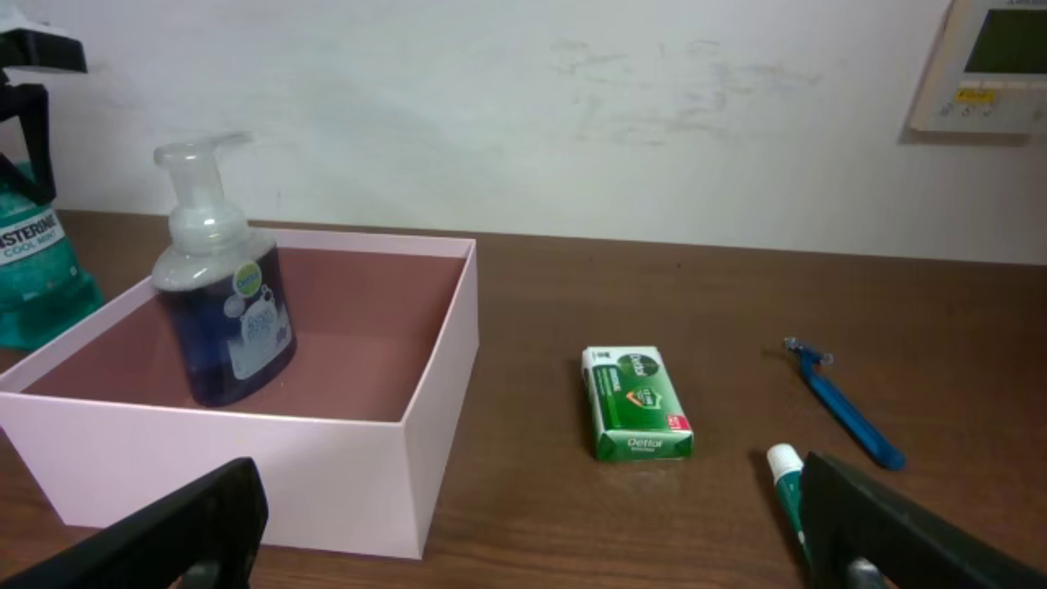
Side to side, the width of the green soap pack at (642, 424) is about 5.3 centimeters.
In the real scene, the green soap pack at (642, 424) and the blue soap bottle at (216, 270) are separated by 27.2 centimeters, point to point.
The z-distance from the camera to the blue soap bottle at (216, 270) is 31.9 centimeters.
